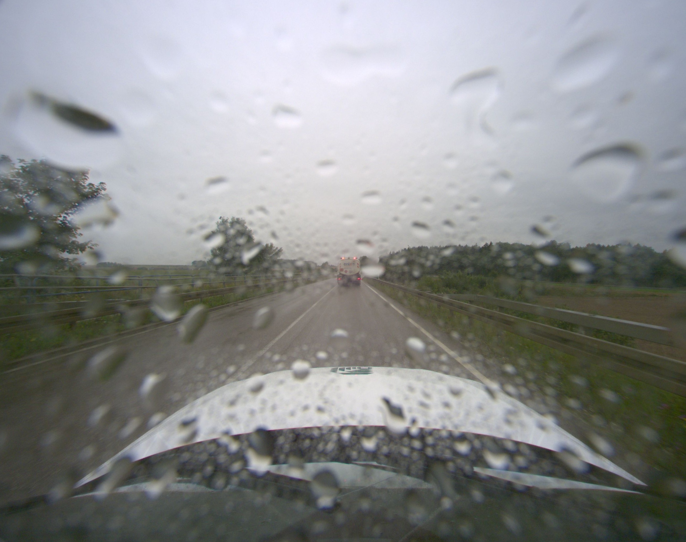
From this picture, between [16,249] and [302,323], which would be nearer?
[302,323]

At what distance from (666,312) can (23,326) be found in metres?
105

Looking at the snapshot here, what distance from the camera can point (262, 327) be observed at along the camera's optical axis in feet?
23.7

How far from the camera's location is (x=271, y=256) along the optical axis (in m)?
38.4

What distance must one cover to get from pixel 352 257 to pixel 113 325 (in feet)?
69.8

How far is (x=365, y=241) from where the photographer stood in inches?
1043

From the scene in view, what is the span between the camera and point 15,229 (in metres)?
10.2

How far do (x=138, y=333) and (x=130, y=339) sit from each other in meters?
0.48

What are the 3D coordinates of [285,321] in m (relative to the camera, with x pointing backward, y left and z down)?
(-7.90, 1.91, 1.57)

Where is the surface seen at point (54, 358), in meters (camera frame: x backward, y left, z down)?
(-4.96, 5.68, 1.70)

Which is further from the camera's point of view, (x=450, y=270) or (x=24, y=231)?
(x=450, y=270)

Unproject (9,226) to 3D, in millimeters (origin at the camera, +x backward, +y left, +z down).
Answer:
(-9971, 13152, -1652)

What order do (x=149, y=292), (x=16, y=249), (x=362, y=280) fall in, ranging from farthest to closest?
(x=362, y=280) → (x=149, y=292) → (x=16, y=249)

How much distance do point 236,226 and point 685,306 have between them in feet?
403

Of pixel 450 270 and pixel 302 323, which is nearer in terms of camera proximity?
pixel 302 323

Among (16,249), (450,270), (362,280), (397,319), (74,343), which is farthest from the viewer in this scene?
(362,280)

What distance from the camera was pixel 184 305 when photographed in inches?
404

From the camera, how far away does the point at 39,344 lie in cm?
497

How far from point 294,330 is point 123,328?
4.28 meters

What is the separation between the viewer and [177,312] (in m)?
8.61

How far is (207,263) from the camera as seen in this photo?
27.2m

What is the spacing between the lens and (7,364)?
4269mm

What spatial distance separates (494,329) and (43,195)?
55.2 feet
